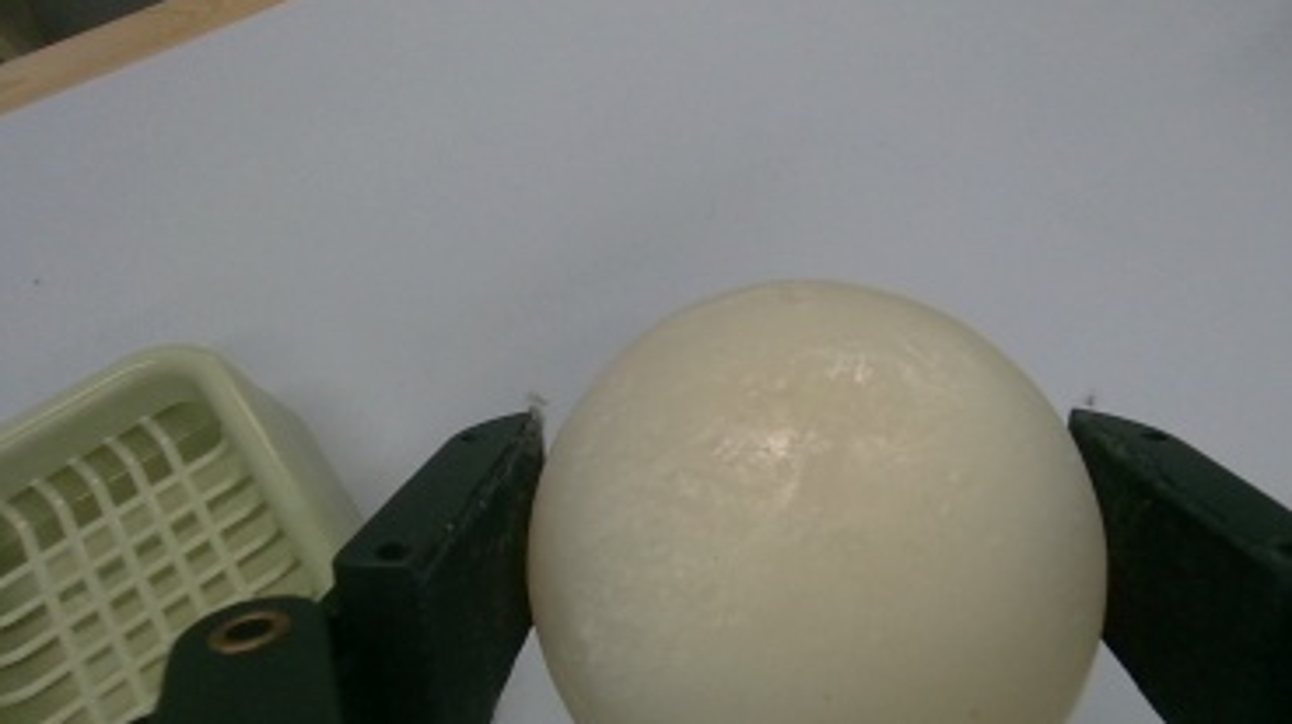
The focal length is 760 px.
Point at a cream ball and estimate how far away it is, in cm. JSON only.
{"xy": [821, 547], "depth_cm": 7.3}
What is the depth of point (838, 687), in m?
0.070
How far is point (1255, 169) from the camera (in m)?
0.244
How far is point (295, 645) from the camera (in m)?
0.062
